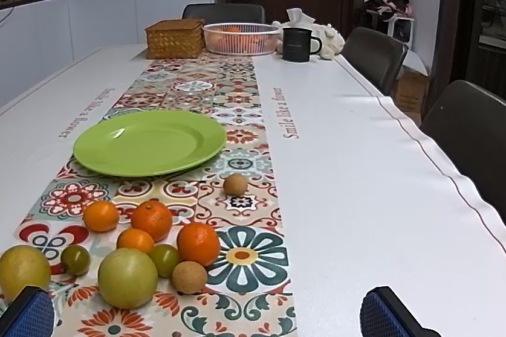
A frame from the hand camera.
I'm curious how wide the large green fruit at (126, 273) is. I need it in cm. 4.7 cm.
